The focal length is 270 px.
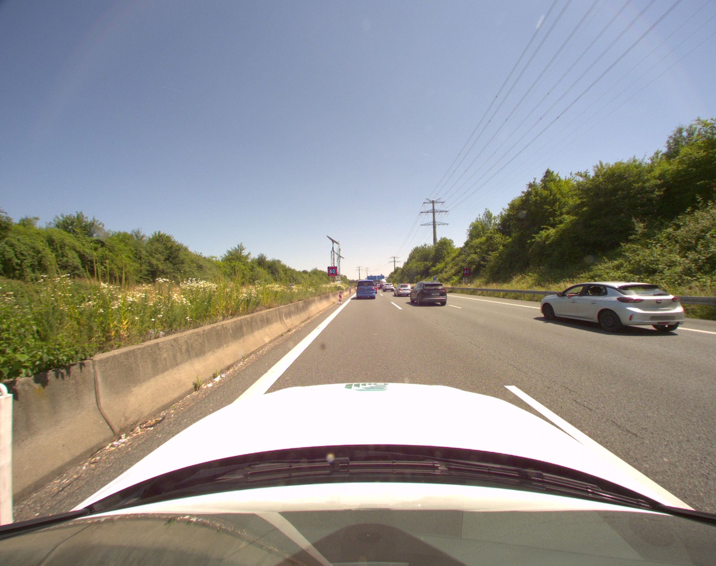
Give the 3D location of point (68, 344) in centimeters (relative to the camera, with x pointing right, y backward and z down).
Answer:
(-284, -259, 60)

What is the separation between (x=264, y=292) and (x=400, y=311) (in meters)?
7.25

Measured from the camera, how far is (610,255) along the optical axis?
829 inches

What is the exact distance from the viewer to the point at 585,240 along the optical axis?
23.4m

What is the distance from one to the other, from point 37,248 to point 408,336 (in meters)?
31.0

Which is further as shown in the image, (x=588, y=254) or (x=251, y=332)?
(x=588, y=254)

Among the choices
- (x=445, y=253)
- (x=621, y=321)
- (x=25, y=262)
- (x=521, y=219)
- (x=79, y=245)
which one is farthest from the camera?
(x=445, y=253)

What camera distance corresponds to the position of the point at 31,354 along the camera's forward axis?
219cm

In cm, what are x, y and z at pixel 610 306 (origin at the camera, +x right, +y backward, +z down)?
(711, -771, 72)

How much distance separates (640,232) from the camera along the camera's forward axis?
61.4ft

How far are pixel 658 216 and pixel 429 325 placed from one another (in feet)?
81.5

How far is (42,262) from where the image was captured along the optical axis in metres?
21.9

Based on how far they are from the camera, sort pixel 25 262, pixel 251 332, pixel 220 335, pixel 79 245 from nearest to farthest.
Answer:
pixel 220 335 → pixel 251 332 → pixel 25 262 → pixel 79 245

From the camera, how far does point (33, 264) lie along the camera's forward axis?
21265 mm

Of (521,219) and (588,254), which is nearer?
(588,254)

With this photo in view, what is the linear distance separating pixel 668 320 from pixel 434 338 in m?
5.90

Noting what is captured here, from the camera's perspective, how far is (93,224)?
96.8 ft

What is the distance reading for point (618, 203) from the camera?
69.1 ft

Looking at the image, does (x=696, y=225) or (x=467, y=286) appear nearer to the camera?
(x=696, y=225)

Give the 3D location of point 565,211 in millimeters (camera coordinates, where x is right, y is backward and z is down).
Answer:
(22331, -29556, -7627)

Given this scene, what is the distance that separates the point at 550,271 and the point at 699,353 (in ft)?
76.3

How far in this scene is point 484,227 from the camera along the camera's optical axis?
2120 inches

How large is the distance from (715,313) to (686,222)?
1147cm
